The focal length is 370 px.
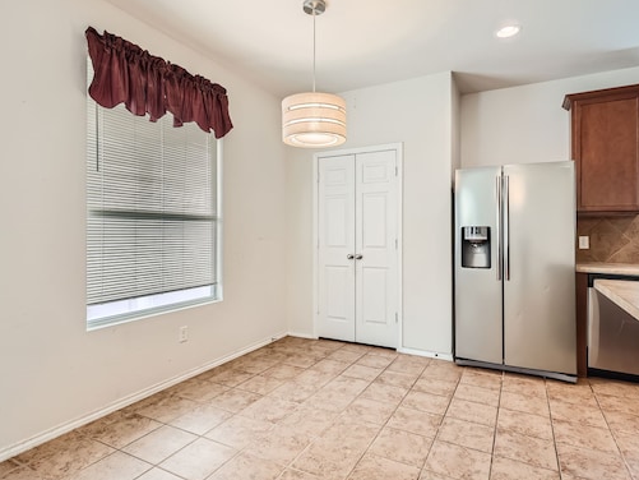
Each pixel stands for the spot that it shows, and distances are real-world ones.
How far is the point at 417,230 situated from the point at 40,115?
306 centimetres

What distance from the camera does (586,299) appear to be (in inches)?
117

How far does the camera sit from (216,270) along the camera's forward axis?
11.1ft

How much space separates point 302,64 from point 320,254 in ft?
6.46

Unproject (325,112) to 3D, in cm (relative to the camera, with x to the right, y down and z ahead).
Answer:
(4, -75, 214)

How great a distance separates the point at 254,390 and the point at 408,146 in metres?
2.63

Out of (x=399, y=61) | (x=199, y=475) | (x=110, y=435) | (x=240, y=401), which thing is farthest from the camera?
(x=399, y=61)

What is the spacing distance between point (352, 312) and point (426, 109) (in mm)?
2224

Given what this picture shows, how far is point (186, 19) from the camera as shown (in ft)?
8.60

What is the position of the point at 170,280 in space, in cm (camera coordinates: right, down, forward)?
(-118, 31, 294)

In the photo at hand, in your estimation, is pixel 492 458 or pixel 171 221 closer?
pixel 492 458

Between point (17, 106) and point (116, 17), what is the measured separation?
0.96m

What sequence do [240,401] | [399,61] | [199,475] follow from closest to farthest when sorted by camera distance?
[199,475] < [240,401] < [399,61]

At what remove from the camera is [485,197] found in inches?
126

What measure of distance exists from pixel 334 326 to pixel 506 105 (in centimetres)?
301

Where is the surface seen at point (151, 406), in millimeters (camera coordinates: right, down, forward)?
(-1158, 1143, 2579)

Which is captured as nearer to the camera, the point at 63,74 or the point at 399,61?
the point at 63,74

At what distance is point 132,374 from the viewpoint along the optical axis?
8.62ft

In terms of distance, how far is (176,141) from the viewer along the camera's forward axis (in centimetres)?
294

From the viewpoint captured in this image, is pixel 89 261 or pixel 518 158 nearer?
pixel 89 261

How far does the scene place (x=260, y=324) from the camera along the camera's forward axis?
392 cm

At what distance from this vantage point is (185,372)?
3.04 meters

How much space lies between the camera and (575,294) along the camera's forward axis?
9.77ft
